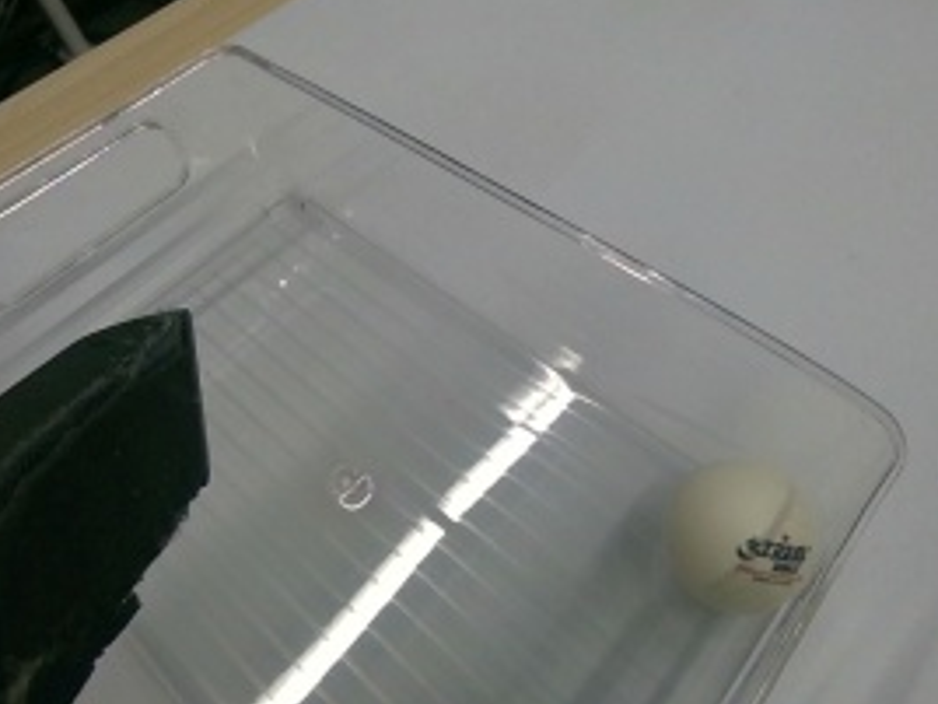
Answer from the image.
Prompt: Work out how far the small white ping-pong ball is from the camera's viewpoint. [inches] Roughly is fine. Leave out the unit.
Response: 8

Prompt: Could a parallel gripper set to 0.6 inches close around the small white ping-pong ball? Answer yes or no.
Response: no

